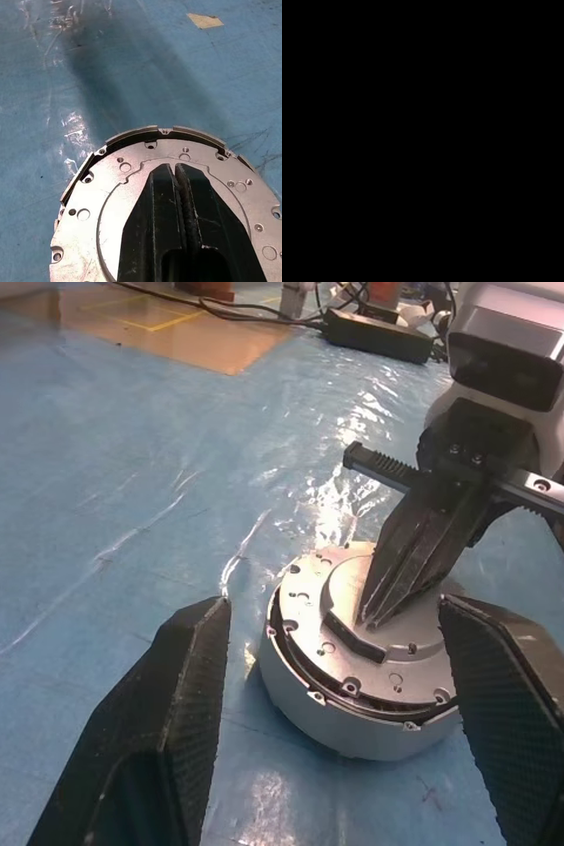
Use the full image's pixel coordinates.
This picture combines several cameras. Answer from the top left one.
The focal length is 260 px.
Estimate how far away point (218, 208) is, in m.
0.069
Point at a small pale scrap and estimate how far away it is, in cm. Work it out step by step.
Pixel: (205, 20)
Edge pixels: (191, 20), (223, 24)
Apparent size = √((223 - 191)² + (24 - 20)²) = 32 px
Actual size ≈ 3.0 cm
Distance = focal length × actual size / apparent size = 260 × 3.0 / 32 = 24.4 cm
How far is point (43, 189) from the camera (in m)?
0.153
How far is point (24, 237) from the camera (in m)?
0.138
